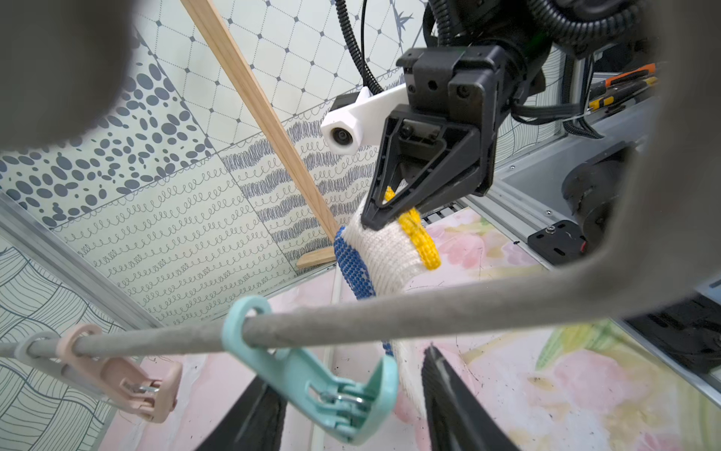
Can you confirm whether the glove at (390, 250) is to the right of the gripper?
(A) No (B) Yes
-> (B)
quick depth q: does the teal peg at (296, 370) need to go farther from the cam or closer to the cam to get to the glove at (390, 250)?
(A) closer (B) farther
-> (B)
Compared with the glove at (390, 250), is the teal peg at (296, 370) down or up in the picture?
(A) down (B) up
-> (A)
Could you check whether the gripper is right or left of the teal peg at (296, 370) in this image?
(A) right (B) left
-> (A)
